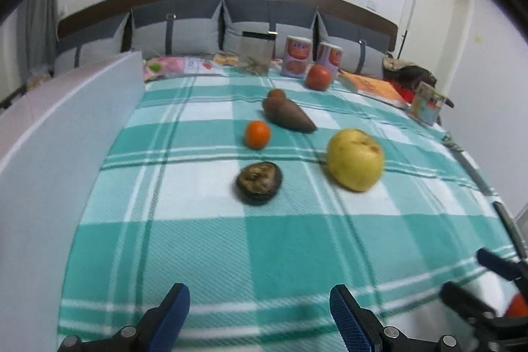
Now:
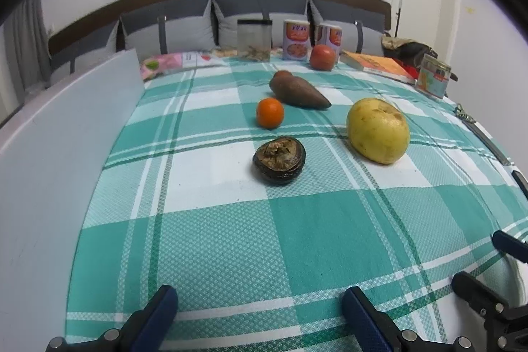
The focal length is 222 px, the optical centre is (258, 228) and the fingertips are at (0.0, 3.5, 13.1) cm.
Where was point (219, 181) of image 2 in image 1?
[204, 195]
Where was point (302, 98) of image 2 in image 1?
[289, 121]
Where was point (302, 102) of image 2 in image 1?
[289, 124]
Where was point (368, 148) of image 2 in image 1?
[342, 176]
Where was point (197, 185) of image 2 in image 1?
[185, 197]
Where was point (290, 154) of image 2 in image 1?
[268, 179]
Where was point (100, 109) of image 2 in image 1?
[103, 112]
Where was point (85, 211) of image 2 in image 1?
[82, 209]
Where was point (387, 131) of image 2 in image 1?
[361, 162]
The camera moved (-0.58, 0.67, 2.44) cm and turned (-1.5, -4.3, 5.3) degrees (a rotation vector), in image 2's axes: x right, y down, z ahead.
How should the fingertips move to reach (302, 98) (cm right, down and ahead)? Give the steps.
Same point in image 1: (289, 121)
Lens distortion: too large to triangulate
Estimated depth ≈ 23.6 cm
Right of the camera ≈ 5.4 cm
Down from the camera ≈ -16.0 cm
Offset = (right, down, depth) - fingertips = (5.4, -16.0, 23.6) - (0.0, 3.5, 13.1) = (5.4, -19.5, 10.5) cm
If I closed now, would that point be between the fingertips? no
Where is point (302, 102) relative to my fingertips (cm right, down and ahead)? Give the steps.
Same point in image 1: (289, 124)
Lens distortion: too large to triangulate
Estimated depth ≈ 24.2 cm
Right of the camera ≈ 5.4 cm
Down from the camera ≈ -15.7 cm
Offset = (right, down, depth) - fingertips = (5.4, -15.7, 24.2) - (0.0, 3.5, 13.1) = (5.4, -19.2, 11.1) cm
If I closed now, would that point be between the fingertips? no
